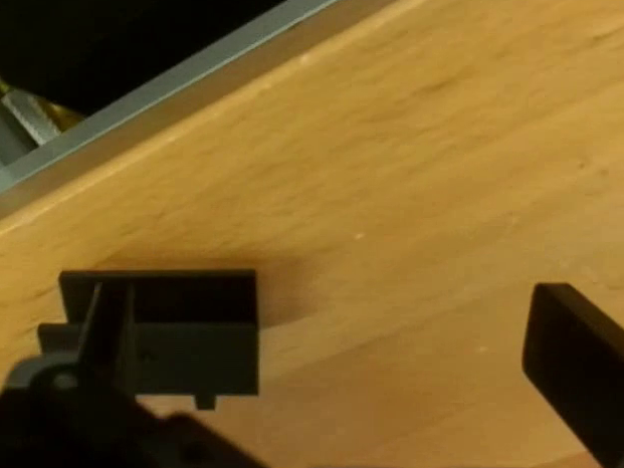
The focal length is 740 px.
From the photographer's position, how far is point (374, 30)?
0.231 meters

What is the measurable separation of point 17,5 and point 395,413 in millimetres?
248

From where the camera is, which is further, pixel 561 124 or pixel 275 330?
pixel 275 330

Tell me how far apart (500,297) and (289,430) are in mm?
106

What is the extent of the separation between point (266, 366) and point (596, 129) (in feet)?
0.489

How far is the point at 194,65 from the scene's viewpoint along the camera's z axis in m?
0.289

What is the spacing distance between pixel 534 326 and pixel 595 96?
0.110 metres

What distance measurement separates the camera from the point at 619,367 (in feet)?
0.450

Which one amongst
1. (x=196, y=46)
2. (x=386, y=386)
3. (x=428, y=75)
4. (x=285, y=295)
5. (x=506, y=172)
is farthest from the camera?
(x=196, y=46)

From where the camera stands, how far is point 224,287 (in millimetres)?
268

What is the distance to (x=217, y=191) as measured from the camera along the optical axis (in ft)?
0.847

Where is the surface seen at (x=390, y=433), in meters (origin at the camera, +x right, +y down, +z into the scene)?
(0.032, 0.085, 0.328)

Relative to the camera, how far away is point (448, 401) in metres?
0.318

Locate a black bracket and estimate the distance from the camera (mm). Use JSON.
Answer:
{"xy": [201, 358], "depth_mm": 257}

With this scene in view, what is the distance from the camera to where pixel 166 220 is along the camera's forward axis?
264 millimetres

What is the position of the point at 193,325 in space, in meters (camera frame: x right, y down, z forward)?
(-0.041, 0.032, 0.252)

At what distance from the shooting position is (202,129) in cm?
24.5
